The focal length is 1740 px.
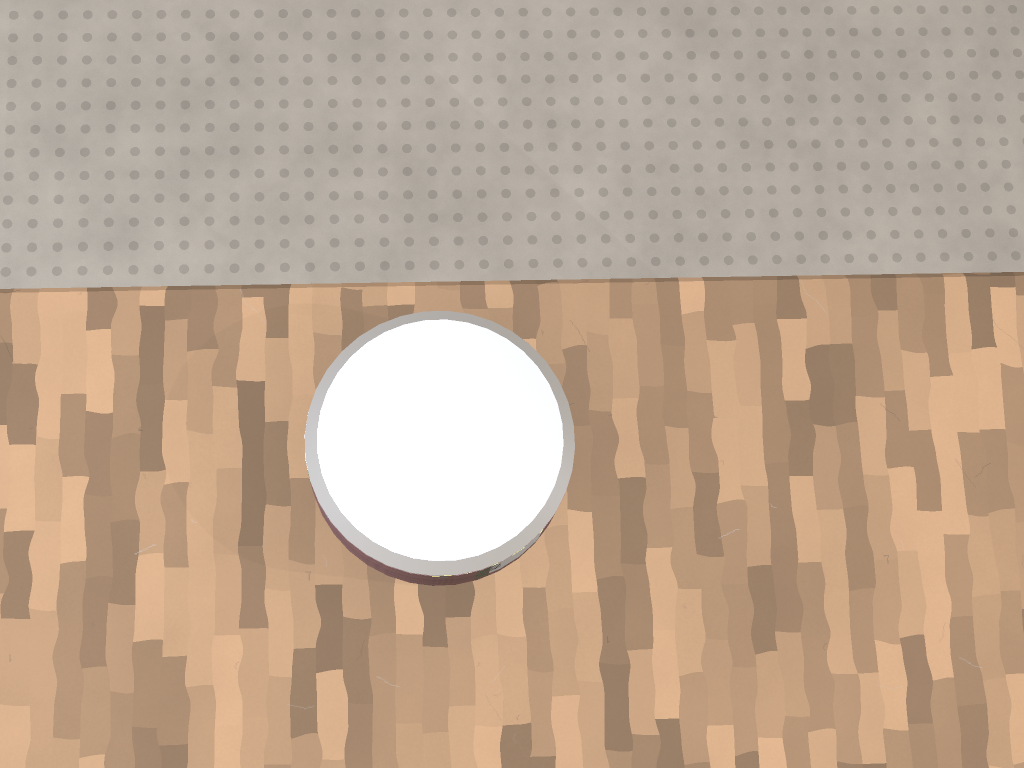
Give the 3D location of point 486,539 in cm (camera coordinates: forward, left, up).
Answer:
(53.6, 0.8, -4.8)

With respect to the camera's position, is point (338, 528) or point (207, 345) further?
point (207, 345)

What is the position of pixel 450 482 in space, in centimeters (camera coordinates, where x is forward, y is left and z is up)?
(54.0, 1.9, -3.1)

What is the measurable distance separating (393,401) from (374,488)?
2.8cm

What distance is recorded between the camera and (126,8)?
58.46 inches

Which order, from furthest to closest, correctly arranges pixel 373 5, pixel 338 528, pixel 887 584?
pixel 373 5 → pixel 887 584 → pixel 338 528

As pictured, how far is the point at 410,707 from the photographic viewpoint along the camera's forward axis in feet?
1.830

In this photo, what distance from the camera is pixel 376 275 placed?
1.445m

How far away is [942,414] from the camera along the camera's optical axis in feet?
1.939

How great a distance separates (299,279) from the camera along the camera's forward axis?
4.724 ft

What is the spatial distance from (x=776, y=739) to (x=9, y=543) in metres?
0.256

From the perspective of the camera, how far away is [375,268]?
4.744 ft

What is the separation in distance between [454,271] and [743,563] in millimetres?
897

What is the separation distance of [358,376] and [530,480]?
0.207 ft

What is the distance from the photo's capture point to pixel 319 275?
1442mm

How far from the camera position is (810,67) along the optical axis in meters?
1.512

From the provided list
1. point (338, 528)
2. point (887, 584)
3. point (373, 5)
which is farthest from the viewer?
point (373, 5)

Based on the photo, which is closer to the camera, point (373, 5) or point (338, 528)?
point (338, 528)

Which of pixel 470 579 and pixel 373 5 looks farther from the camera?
pixel 373 5

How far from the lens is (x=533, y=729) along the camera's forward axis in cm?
55.8

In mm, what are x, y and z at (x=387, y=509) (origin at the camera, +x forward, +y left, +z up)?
(536, 38, -39)

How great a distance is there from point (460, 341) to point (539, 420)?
36 millimetres

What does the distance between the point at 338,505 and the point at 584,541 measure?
0.286ft
